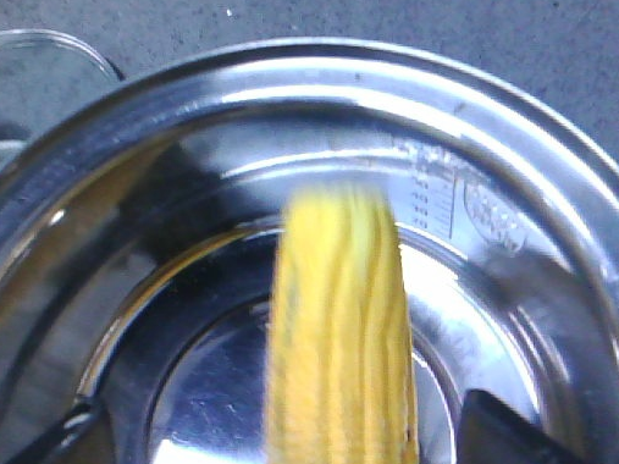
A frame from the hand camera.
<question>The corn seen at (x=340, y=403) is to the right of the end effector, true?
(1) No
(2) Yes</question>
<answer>2</answer>
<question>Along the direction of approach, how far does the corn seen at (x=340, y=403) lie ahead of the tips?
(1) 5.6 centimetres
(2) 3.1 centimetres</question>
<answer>2</answer>
